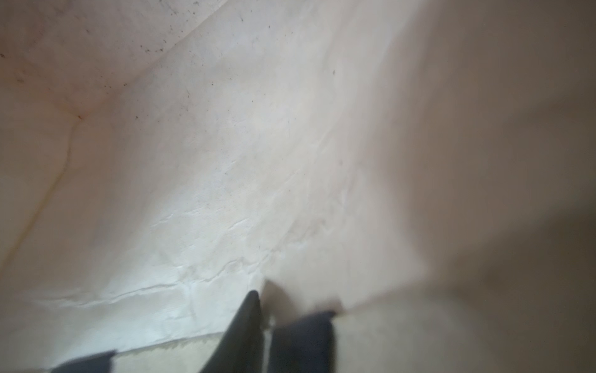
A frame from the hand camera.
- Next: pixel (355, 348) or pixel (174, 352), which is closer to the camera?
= pixel (355, 348)
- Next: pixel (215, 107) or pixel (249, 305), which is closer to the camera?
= pixel (249, 305)
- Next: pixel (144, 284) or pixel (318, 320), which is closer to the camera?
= pixel (318, 320)
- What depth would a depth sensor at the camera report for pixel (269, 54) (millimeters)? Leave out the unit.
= 130
